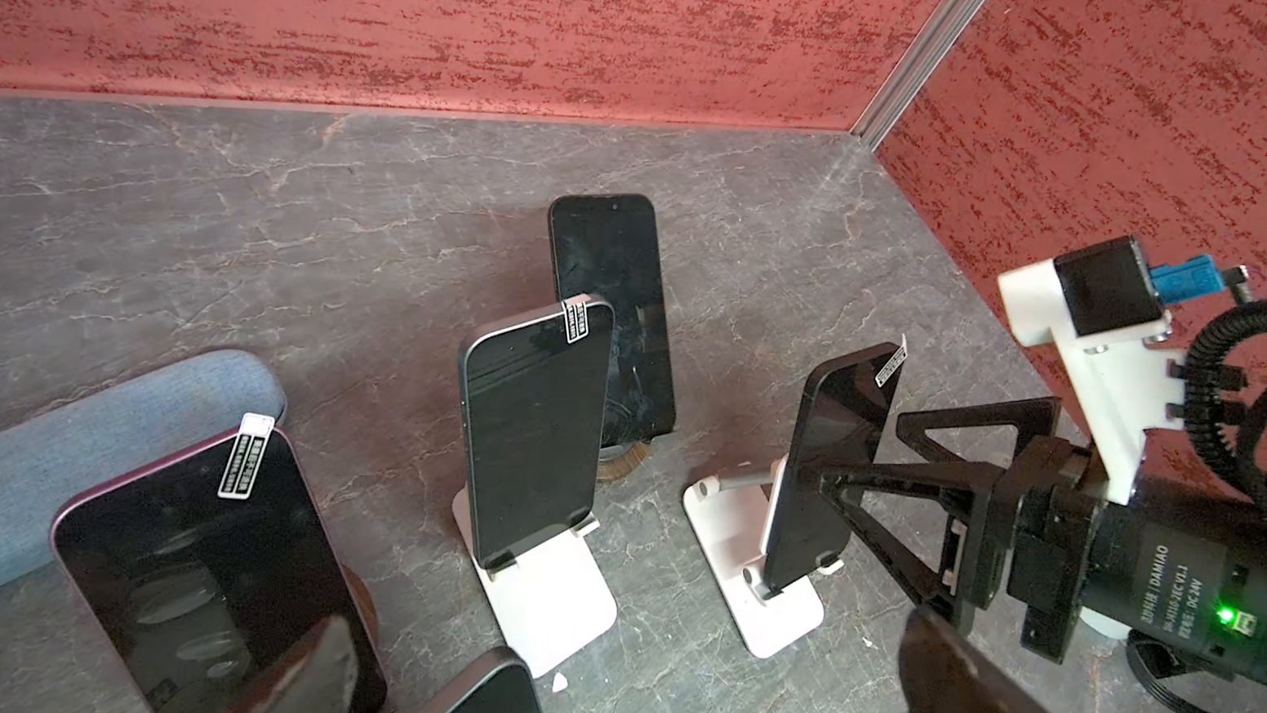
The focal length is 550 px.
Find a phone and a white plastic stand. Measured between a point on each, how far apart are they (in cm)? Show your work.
Phone: pixel (602, 229), depth ≈ 34.3 cm
White plastic stand: pixel (553, 603), depth ≈ 32.8 cm
Offset across the image ≈ 21.2 cm
Depth offset = 34.3 - 32.8 = 1.5 cm
Distance = sqrt(offset across the image^2 + depth offset^2) = sqrt(21.2^2 + 1.5^2) = 21.3 cm
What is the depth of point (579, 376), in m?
0.255
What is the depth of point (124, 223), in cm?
38.3
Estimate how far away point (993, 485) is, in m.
0.200
